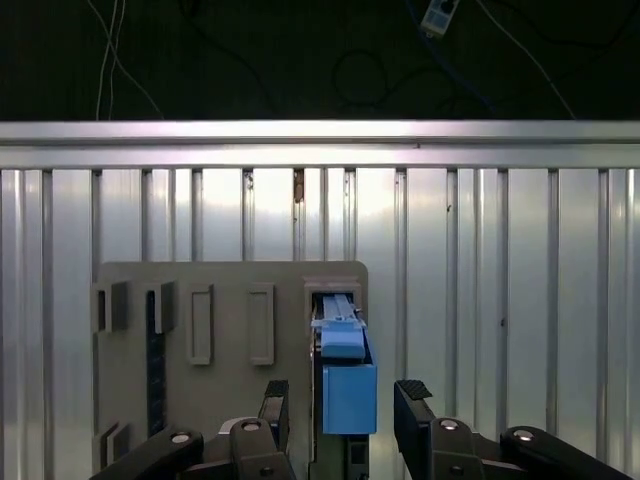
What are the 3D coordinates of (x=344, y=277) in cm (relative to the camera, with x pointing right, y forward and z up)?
(2.0, 30.3, -2.5)

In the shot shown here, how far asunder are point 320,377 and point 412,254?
0.180 metres

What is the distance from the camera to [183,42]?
1.127 metres

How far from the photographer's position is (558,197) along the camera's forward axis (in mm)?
311

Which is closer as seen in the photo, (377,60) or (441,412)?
(441,412)

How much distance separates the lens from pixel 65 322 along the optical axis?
0.313 metres

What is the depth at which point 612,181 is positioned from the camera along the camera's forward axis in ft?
1.018

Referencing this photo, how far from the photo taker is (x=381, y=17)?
111.6 cm

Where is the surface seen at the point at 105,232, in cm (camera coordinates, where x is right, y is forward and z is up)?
(-16.8, 31.3, 0.9)

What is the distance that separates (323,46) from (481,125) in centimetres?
94.1

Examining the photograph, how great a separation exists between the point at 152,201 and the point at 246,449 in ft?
0.849

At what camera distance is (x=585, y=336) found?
1.018ft

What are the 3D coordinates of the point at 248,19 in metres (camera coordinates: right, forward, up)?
(-0.197, 1.122, 0.641)

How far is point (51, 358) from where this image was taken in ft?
1.035

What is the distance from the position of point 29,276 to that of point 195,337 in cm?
14.6

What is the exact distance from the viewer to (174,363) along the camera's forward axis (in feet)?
0.999

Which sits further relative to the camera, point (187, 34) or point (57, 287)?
point (187, 34)

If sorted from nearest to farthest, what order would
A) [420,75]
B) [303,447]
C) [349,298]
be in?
[349,298] < [303,447] < [420,75]

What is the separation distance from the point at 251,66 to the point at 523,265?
1.026 meters

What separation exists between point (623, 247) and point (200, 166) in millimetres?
341

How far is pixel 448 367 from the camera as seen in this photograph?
12.31 inches

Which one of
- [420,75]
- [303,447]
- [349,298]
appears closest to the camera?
[349,298]

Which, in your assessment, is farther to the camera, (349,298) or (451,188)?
(451,188)
